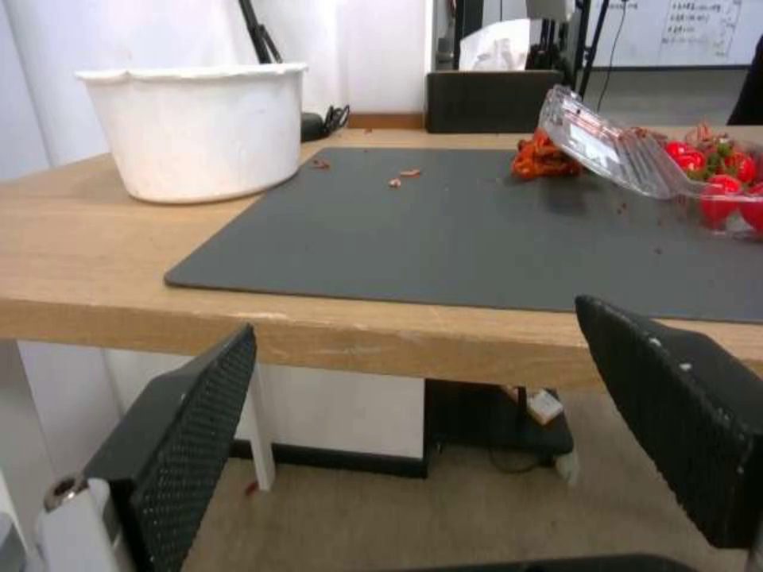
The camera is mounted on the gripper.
Query: Guess how far the large white bowl is from the lens.
[A] 1609 millimetres
[B] 359 millimetres
[C] 760 millimetres
Result: [B]
Query: The large white bowl, length end to end?
[A] 195 millimetres
[B] 380 millimetres
Result: [A]
